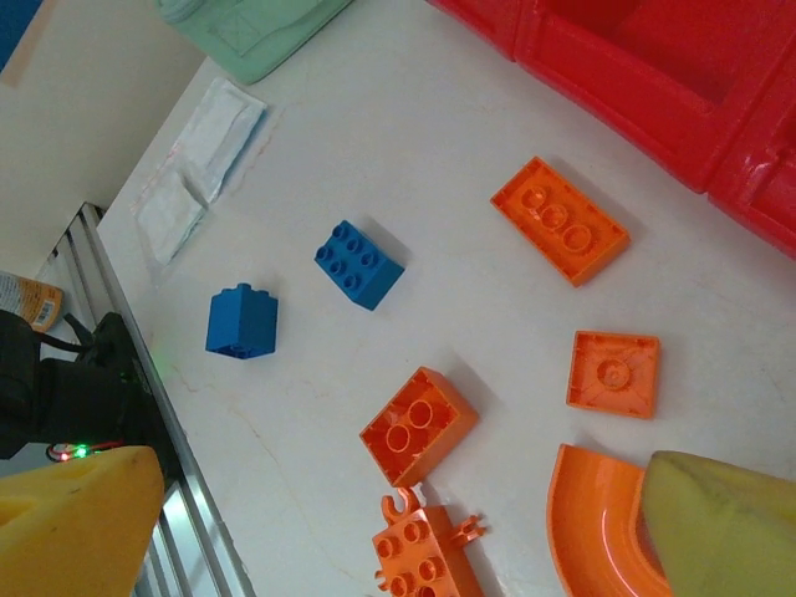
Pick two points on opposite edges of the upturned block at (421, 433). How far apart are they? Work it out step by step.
Real size ≈ 3.6 cm
Edge pixels: (389, 402), (445, 456)
Size in the image = √((445 − 389)² + (456 − 402)²) = 78 px
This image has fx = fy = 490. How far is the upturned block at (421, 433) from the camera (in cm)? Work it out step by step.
Depth = focal length × real size / size in the image = 490 × 3.6 / 78 = 22.6 cm
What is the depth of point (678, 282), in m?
0.20
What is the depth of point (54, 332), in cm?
52.9
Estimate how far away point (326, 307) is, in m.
0.31
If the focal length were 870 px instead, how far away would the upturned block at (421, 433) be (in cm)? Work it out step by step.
Depth = focal length × real size / size in the image = 870 × 3.6 / 78 = 40.2 cm
